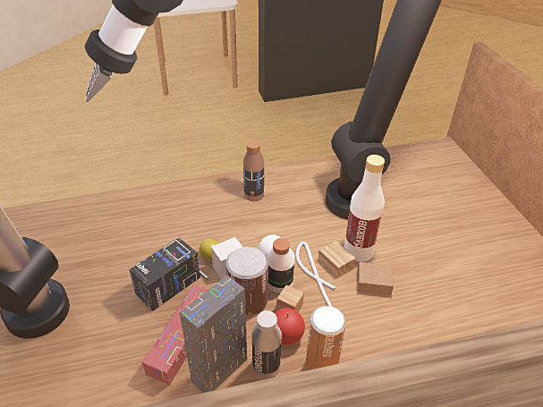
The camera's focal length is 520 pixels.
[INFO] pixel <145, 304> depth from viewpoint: 956 millimetres
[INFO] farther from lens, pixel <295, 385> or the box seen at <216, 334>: the box seen at <216, 334>
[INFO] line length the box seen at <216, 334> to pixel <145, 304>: 261 millimetres
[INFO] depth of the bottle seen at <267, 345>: 789 millimetres
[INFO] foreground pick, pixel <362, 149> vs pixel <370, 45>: pixel <362, 149>
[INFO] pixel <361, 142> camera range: 1029 millimetres
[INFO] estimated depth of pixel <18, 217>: 1123 millimetres
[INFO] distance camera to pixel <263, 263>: 892 millimetres
